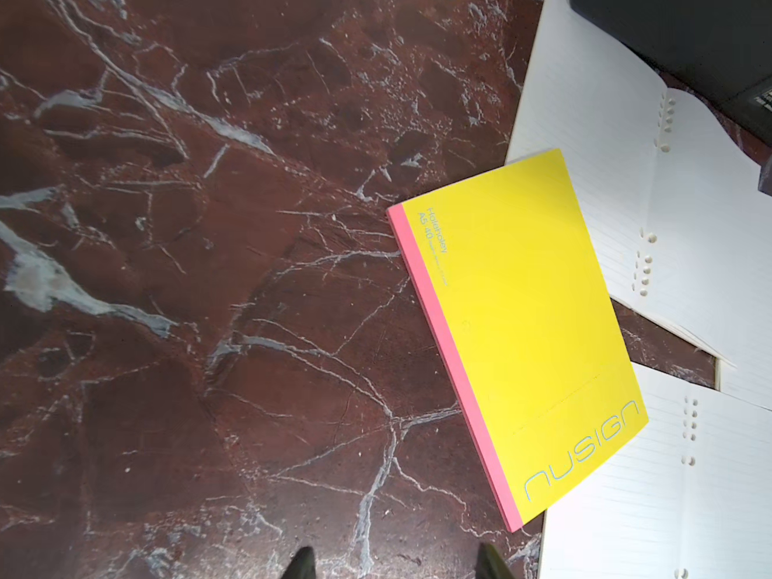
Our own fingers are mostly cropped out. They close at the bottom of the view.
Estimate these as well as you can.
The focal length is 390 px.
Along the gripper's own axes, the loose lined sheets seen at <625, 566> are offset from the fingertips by 17.5 centimetres right, 19.2 centimetres down and 12.9 centimetres forward.
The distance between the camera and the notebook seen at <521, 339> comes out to 27.4 centimetres.
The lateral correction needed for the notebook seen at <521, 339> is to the right.
